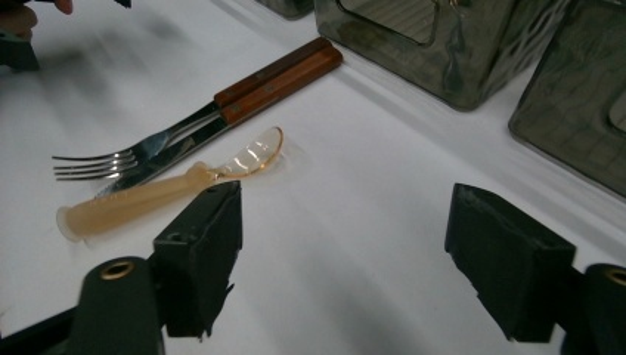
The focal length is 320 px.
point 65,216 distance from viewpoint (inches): 7
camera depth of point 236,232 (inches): 4
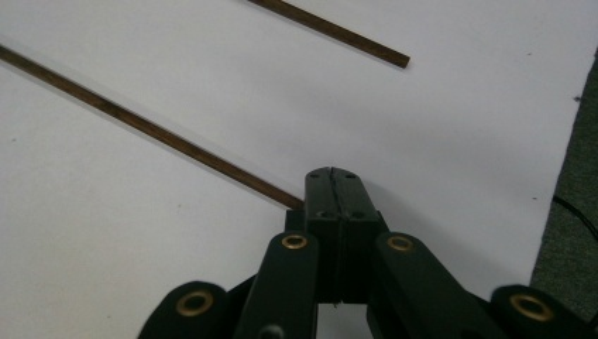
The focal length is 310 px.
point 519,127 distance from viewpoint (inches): 5
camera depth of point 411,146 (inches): 5
